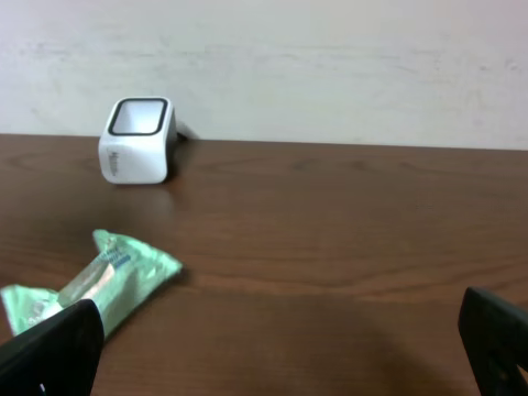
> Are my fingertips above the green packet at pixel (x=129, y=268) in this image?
no
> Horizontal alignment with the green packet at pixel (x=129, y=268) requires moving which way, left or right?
left
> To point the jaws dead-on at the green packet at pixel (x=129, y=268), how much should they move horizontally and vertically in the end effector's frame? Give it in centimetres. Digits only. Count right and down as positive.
[-11.1, 9.3]
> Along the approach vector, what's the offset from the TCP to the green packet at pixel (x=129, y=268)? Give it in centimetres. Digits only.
15.4
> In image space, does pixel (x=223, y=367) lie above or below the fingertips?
below
